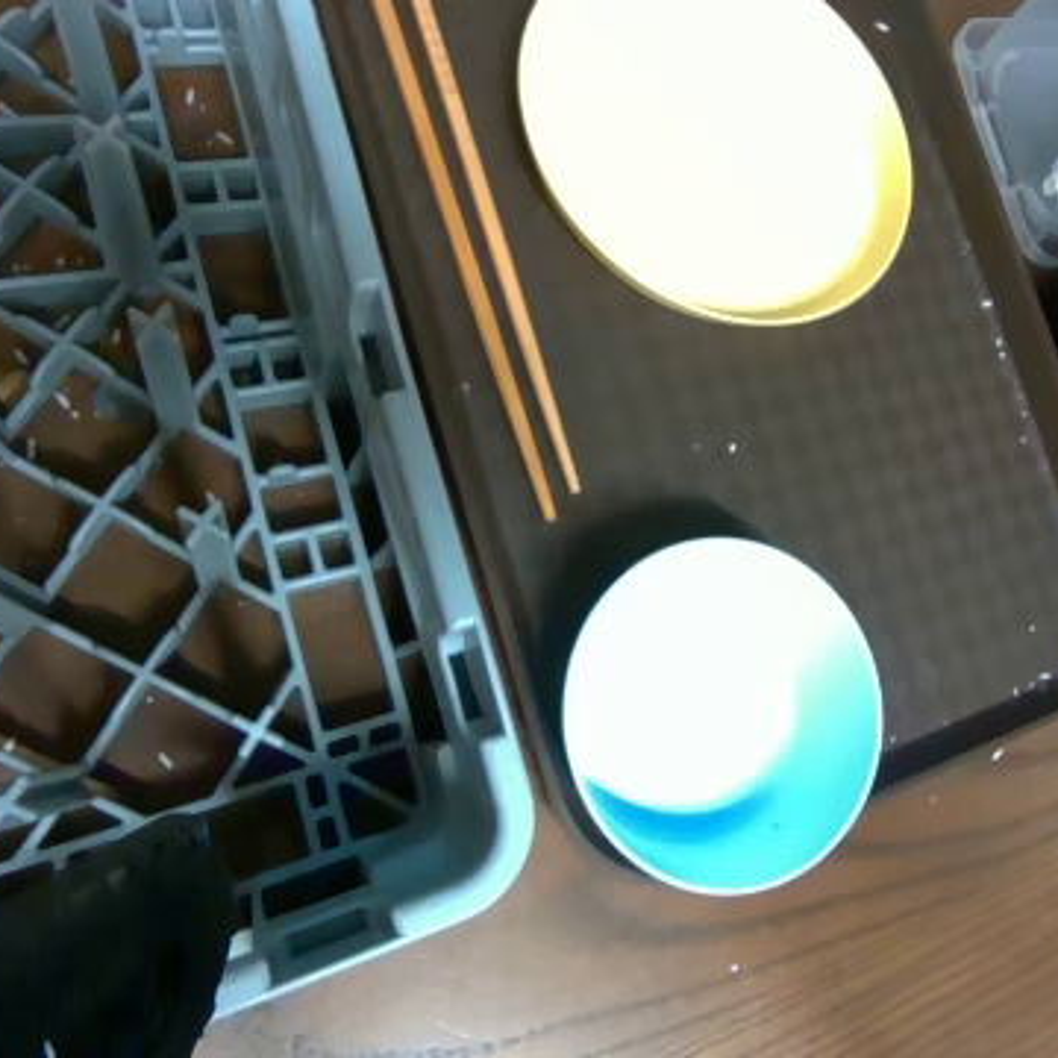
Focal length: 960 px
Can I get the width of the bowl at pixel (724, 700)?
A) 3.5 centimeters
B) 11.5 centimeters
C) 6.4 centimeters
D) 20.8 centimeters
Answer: B
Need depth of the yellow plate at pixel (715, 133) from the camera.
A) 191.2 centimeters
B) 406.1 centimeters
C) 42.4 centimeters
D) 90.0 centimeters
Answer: C
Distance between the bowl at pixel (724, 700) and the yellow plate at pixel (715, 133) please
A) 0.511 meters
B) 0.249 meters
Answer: B
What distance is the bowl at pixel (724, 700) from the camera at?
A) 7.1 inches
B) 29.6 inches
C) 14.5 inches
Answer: C
